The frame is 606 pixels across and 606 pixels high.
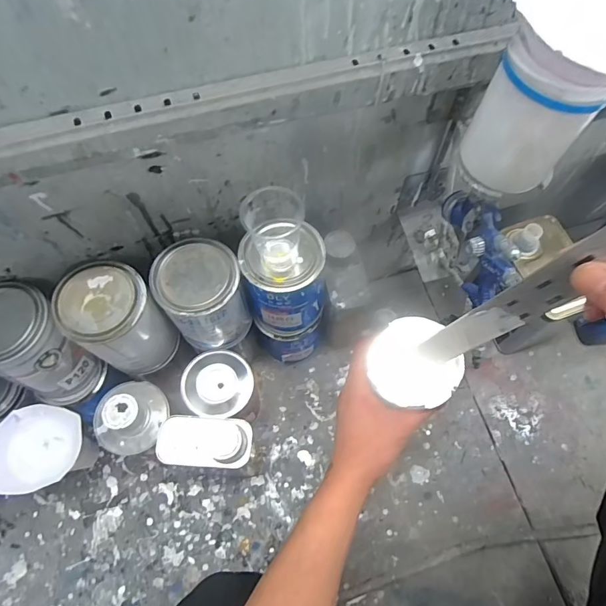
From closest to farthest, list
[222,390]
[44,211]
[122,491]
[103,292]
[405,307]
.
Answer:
1. [44,211]
2. [103,292]
3. [222,390]
4. [122,491]
5. [405,307]

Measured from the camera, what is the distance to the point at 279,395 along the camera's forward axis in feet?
2.373

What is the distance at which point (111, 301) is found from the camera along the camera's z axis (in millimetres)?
514

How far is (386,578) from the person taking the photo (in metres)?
0.594

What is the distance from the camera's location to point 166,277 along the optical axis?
0.527 meters

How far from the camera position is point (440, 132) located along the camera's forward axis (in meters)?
0.525

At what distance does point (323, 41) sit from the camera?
0.391 metres

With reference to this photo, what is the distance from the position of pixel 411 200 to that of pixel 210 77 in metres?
0.343

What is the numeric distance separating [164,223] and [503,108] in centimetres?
38.1

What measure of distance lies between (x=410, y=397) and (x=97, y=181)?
0.379 metres

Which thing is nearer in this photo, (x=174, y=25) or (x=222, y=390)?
(x=174, y=25)

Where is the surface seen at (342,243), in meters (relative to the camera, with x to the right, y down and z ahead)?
(0.057, -0.081, 0.605)

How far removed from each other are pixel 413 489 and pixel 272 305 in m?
0.384

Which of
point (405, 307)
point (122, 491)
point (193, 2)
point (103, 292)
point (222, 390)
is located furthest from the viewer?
point (405, 307)

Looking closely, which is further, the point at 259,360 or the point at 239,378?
the point at 259,360

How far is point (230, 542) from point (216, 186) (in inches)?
20.35

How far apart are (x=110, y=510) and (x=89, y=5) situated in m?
0.644

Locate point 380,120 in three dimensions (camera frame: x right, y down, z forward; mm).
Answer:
(88, -197, 483)

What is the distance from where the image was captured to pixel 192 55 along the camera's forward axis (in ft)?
1.219

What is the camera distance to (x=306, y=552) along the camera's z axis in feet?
1.080

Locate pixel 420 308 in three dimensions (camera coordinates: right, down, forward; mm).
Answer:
(227, 14, 798)

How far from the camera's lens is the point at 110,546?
625 millimetres

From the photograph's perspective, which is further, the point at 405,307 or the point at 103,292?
the point at 405,307
